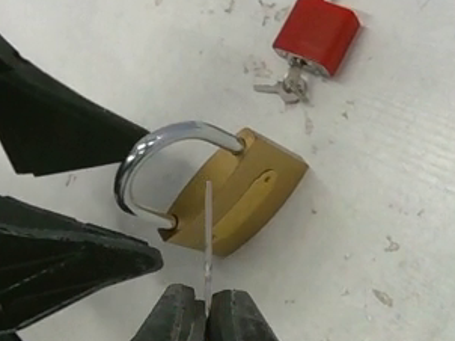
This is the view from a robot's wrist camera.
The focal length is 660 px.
Sharing only one half of the picture, right or left, which half would mostly show the red lock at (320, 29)? Right.
If I push the red lock from its left side, will it move toward the centre or away from the centre of the photo? Away from the centre.
